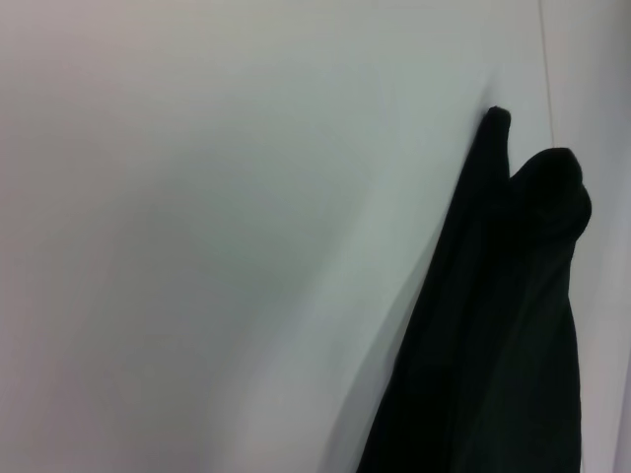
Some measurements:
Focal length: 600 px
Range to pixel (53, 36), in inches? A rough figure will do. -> That's 5 inches.
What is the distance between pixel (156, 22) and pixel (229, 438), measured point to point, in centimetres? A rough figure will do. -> The distance is about 12 centimetres.
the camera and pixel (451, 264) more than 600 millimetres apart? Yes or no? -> no
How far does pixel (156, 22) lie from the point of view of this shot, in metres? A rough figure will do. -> I'd say 0.14 metres.
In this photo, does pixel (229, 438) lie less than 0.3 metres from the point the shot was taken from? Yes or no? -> yes
